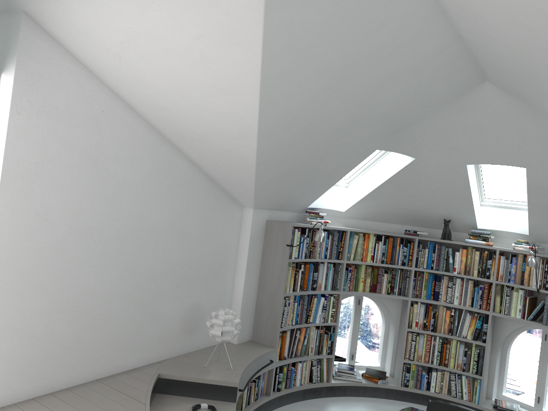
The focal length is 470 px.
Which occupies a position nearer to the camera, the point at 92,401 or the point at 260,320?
the point at 92,401

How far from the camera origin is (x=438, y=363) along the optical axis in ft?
19.2

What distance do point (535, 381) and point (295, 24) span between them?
92.8 feet

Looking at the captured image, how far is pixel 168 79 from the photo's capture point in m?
3.22

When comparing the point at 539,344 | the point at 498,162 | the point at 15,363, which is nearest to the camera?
the point at 15,363

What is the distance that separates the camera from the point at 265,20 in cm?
236

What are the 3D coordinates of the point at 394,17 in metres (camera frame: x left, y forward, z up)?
(-0.70, 2.75, 1.01)

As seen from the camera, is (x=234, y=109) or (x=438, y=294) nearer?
(x=234, y=109)

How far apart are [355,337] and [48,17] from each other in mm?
8162

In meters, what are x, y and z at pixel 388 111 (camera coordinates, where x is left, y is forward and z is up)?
(-0.97, 4.01, 0.67)

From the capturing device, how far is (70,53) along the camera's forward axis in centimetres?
334

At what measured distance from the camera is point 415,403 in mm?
5872

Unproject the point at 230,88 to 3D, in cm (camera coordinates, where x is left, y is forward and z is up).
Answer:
(28, 305, 66)

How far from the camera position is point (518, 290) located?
5.53 metres

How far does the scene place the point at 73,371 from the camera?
3.60m

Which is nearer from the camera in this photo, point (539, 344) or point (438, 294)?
point (438, 294)

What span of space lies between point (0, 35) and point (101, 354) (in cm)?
247

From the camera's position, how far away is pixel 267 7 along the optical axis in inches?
89.9

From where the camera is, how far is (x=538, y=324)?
5284 mm

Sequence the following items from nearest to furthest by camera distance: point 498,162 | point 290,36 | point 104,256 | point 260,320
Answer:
point 290,36, point 104,256, point 498,162, point 260,320

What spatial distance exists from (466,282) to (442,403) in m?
2.01

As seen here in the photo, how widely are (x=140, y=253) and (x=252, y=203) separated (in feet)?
4.51

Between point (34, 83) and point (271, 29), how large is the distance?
173cm
